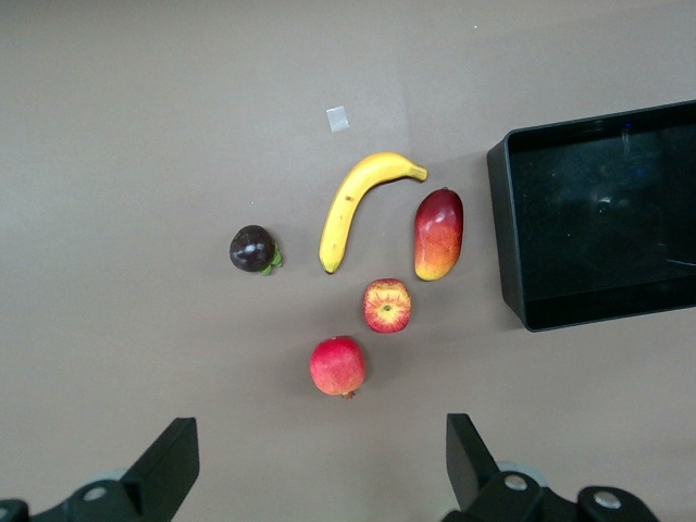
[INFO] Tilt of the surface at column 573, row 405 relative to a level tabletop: 0°
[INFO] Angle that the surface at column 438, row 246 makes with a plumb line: 77°
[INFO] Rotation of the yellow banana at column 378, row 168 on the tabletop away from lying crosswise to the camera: 47°
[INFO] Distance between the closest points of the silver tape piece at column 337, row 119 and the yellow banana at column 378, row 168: 5.4 cm
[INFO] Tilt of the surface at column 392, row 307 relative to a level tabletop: 3°
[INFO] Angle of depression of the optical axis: 82°
